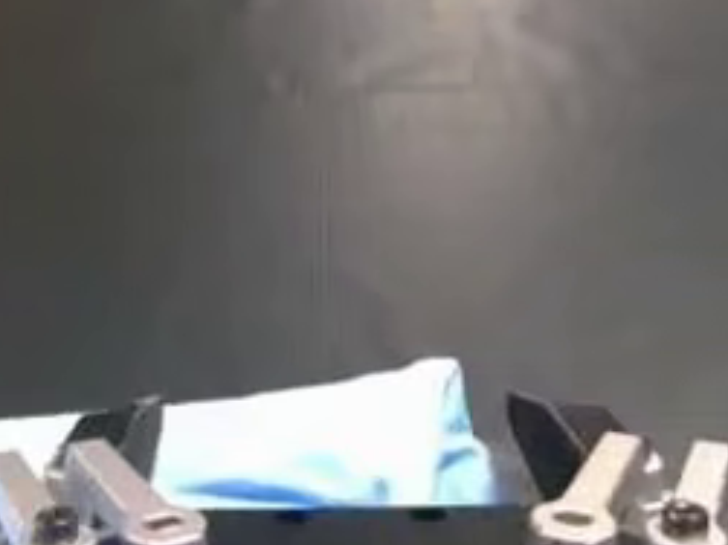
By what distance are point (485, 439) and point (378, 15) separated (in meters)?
0.248

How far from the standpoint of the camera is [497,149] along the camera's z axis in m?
0.356

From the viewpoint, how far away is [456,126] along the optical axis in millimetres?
368

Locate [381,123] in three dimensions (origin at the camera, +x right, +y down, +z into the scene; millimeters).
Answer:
(6, -58, 366)

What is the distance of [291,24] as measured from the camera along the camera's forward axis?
0.430m

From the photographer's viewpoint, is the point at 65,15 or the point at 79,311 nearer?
the point at 79,311

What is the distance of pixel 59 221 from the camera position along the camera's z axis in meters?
0.314

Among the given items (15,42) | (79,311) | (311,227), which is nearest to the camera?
(79,311)

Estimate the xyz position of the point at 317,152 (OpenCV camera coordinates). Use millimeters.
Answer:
(-18, -45, 351)

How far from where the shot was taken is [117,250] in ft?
0.999

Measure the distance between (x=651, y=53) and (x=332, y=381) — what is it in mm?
236

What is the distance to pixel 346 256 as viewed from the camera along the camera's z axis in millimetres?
306

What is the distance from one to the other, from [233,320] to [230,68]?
155mm

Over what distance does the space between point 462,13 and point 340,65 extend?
0.250 ft

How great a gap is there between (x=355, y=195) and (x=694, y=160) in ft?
0.412

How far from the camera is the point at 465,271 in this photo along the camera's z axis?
0.993 feet

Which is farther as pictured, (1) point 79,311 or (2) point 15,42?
(2) point 15,42

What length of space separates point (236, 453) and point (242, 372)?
0.022 meters

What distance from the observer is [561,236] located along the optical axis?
0.317 m

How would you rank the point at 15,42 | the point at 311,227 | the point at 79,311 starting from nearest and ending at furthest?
the point at 79,311 → the point at 311,227 → the point at 15,42

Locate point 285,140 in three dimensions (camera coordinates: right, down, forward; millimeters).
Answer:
(-30, -50, 355)

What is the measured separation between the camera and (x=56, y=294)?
288mm
